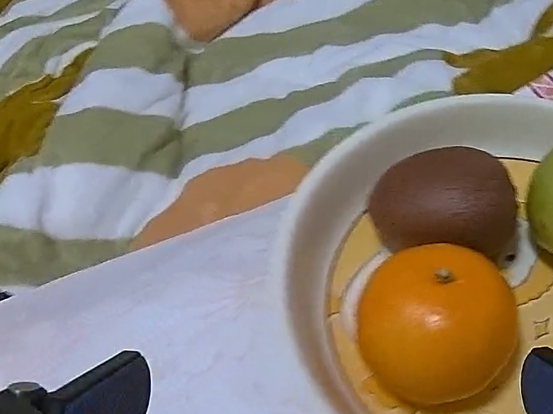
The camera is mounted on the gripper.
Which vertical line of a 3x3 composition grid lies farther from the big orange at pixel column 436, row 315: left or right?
left

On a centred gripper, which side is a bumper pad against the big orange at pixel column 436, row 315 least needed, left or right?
left

